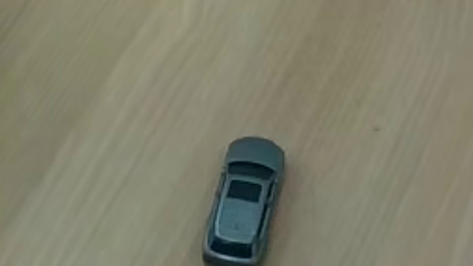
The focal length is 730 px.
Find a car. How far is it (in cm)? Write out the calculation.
Location: (232, 248)
Endpoints: (216, 200), (271, 212)
Size in the image = sqrt((271 - 216)**2 + (212 - 200)**2) = 56 px
True size ~ 2.4 cm
Depth = focal length * true size / size in the image = 730 * 2.4 / 56 = 31.3 cm
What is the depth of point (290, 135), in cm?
35.0
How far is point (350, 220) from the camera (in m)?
0.322
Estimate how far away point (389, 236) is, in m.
0.315
